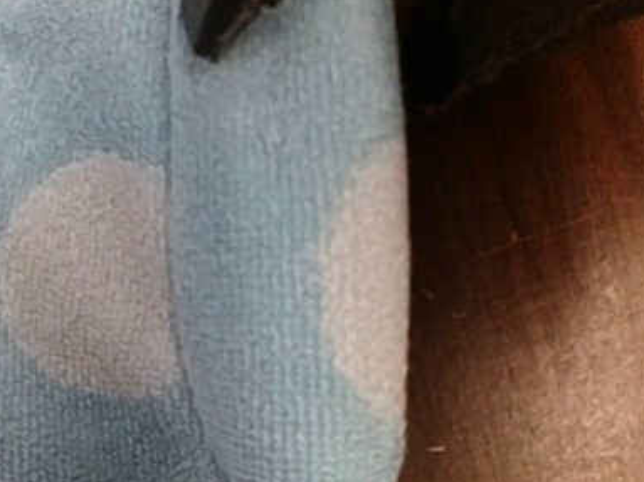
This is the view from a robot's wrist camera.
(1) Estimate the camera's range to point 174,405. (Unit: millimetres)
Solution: 93mm
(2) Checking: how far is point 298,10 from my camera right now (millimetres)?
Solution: 76mm
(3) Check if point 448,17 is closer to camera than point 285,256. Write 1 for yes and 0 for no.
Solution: 0
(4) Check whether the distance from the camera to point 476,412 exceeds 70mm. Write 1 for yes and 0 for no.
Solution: 1
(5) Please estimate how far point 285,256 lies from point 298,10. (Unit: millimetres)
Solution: 35mm
